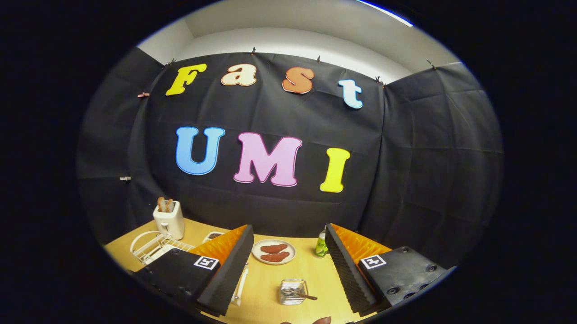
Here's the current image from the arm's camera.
**Is the spot at pixel (391,177) in front of the spot at pixel (198,121), as seen from the camera? Write 1 for yes and 0 for no.**
0

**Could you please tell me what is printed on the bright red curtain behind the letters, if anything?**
The curtain behind the letters is actually black rather than red, and it looks plain.

**Quick one: depth of the spot at pixel (293,192)?**
33.1 in

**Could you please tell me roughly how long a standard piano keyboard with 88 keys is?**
A standard 88-key piano keyboard is roughly 1.2 metres (about 4 feet) long.

**Which object, the green bottle near (320,245) or the wooden table near (310,274), has more distance to the camera?**
the green bottle

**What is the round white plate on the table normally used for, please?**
Serving or holding food

**camera to the spot at pixel (176,107) distance pls**
26.1 in

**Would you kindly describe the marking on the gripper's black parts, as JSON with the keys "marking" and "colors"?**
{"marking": "square fiducial-style tags", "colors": ["black", "white"]}

